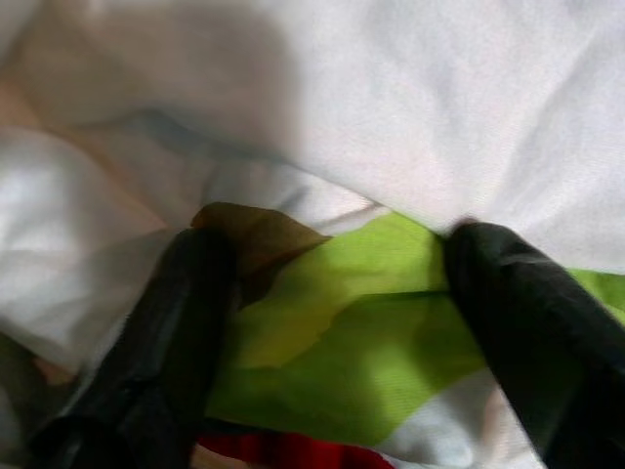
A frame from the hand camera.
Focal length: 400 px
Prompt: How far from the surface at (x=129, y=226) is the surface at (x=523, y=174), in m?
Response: 0.098 metres

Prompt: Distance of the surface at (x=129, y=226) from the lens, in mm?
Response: 97 millimetres

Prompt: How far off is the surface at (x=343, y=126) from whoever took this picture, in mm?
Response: 83 millimetres

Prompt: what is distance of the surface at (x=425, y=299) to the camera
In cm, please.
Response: 9.4 centimetres

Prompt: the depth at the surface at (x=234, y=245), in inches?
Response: 3.5 inches

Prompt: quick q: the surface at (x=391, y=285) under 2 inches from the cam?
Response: no

